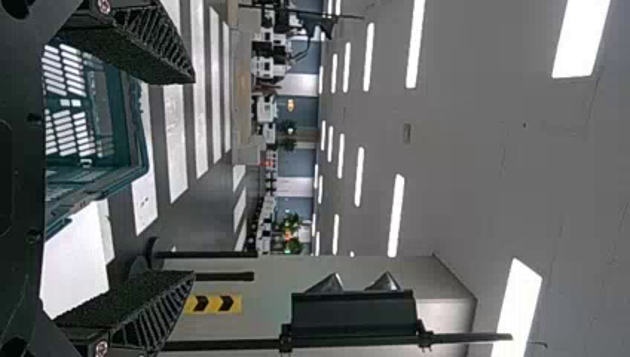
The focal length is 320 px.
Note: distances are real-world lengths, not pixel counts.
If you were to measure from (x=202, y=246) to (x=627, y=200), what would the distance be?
4.30m

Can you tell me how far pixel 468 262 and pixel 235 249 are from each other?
564.9cm

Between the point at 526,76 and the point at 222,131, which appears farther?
the point at 222,131

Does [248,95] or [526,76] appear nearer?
[526,76]

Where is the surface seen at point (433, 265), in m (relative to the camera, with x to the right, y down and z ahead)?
(1.161, 0.872, 3.164)

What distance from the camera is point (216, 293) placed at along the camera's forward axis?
2.60 m

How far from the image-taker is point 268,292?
2.67m

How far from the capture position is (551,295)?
1889 millimetres

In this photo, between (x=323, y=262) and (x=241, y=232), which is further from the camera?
(x=241, y=232)

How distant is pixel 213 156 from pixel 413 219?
303.0 cm

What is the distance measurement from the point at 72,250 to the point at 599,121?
7.209 ft

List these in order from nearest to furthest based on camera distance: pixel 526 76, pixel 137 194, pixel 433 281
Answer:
pixel 526 76 < pixel 137 194 < pixel 433 281

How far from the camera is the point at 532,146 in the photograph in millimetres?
2080

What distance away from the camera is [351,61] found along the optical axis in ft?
25.98

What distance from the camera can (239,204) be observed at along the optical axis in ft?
25.92

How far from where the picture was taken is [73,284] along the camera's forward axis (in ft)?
1.84

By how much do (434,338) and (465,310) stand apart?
110.0 centimetres

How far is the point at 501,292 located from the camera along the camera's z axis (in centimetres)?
234.7

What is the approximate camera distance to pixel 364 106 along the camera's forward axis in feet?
21.80

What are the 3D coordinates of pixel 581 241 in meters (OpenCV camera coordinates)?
(1.430, 0.348, 1.712)

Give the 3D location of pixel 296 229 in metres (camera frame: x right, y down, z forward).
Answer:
(-0.656, 1.853, 11.324)

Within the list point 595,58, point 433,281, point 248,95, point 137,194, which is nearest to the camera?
point 595,58

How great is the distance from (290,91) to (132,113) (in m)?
13.56
